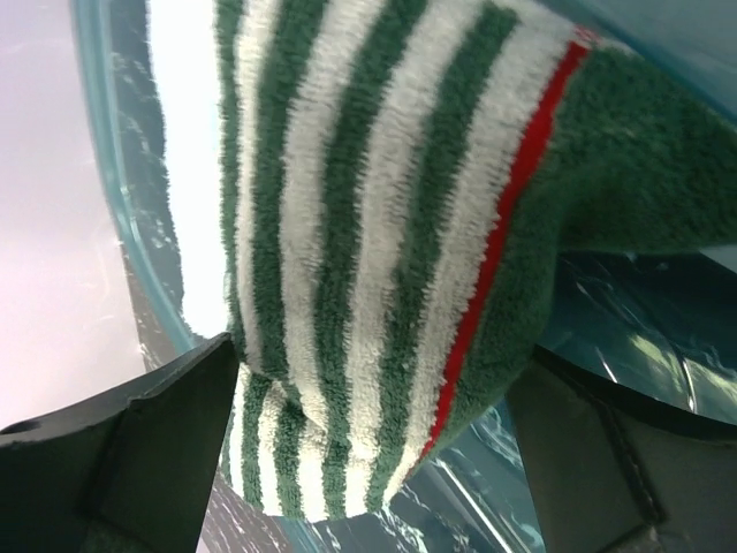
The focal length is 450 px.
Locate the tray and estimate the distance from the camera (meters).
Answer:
[646, 335], 0.138 meters

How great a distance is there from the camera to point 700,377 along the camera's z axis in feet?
0.43

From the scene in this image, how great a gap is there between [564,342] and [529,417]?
0.161 ft

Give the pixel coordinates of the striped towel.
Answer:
(379, 230)

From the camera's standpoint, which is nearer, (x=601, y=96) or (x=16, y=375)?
(x=601, y=96)

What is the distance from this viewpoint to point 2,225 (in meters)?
0.50

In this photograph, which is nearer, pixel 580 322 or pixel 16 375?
pixel 580 322

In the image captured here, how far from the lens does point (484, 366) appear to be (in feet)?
0.39

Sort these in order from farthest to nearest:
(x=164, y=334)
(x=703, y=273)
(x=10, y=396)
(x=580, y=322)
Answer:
(x=10, y=396), (x=164, y=334), (x=580, y=322), (x=703, y=273)

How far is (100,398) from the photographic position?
3.45 inches

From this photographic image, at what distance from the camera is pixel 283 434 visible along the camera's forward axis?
0.470ft

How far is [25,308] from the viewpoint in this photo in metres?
0.58

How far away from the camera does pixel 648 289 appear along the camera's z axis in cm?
13.3

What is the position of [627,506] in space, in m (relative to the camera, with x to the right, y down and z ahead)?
(0.042, 0.038, 0.075)

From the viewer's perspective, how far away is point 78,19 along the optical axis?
1.372ft

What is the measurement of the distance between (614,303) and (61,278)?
66.2 centimetres

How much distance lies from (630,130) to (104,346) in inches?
31.01

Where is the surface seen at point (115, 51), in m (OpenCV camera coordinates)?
(-0.221, -0.197, 0.382)
